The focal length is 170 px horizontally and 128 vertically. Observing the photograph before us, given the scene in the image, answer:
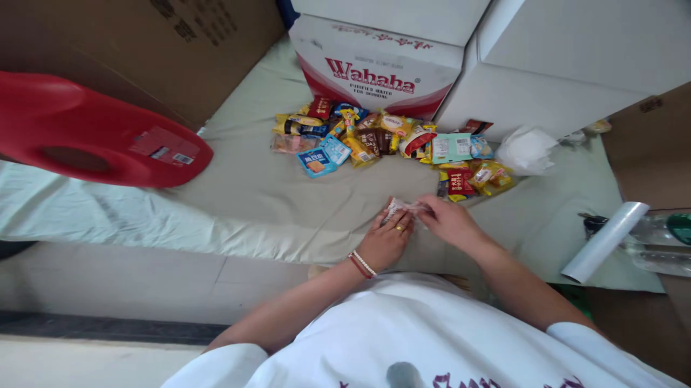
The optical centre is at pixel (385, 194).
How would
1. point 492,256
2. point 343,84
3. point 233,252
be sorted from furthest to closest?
1. point 343,84
2. point 233,252
3. point 492,256

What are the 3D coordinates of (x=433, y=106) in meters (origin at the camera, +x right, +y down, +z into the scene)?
(0.119, -0.290, 0.425)

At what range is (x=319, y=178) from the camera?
41.8cm

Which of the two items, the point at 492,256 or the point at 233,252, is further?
the point at 233,252

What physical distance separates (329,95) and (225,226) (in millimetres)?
477

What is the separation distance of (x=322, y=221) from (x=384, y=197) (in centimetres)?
16.0

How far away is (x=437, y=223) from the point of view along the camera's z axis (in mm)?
273

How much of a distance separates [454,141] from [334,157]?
0.31 metres

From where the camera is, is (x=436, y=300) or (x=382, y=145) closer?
(x=436, y=300)

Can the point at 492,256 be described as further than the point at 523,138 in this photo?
No

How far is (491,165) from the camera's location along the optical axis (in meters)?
0.43

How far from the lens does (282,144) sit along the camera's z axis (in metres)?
0.42

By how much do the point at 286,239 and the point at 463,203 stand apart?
42.4 cm

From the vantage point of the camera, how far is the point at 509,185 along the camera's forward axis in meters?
0.45

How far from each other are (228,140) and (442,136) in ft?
1.74

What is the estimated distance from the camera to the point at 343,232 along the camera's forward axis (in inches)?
14.93

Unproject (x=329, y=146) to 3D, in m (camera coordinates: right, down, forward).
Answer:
(-0.139, -0.155, 0.423)

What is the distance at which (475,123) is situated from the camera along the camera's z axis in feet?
1.43

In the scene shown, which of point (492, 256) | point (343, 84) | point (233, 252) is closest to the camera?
point (492, 256)

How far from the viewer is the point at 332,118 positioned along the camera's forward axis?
46.8cm

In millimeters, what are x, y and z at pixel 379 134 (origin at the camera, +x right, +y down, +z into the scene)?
(-15, -200, 431)

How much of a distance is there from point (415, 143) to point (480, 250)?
32.5 centimetres

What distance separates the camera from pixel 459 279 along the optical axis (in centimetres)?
46.4
